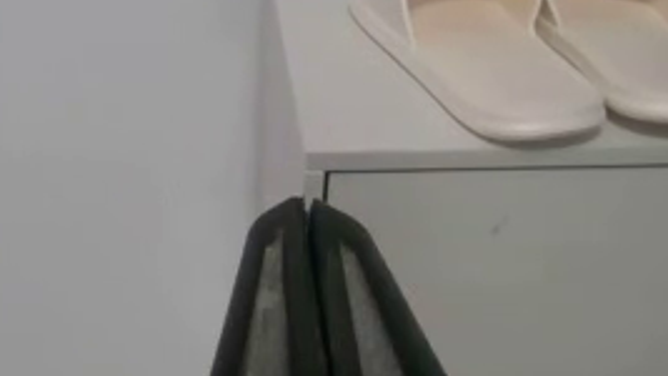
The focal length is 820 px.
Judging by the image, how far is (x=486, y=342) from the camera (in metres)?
0.37

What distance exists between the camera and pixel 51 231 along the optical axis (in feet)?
1.90

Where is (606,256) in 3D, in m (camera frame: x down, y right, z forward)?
(0.030, 0.114, 0.357)

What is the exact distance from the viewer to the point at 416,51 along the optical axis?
1.187 feet

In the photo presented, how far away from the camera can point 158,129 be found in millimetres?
551

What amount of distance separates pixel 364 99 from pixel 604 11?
0.14 meters

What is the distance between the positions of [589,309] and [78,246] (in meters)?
0.37

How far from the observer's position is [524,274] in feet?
1.16

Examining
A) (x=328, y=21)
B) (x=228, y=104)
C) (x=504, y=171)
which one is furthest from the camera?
(x=228, y=104)

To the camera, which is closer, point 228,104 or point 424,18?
point 424,18

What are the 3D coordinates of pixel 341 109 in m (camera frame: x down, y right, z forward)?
(-0.031, 0.002, 0.332)

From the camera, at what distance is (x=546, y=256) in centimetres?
35.1

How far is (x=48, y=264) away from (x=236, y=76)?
206mm

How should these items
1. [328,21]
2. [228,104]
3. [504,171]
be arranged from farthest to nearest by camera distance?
[228,104] → [328,21] → [504,171]

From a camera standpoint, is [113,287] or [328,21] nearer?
[328,21]

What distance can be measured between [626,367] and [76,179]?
37.1cm

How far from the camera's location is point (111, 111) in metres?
0.54

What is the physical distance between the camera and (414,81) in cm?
35.9

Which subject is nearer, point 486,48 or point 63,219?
point 486,48

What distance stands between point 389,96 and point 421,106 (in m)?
0.01

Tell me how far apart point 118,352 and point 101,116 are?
8.46 inches

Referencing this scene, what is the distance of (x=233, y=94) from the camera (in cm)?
54.5

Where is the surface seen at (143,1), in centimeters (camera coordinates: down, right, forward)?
(-11.5, -11.9, 50.6)
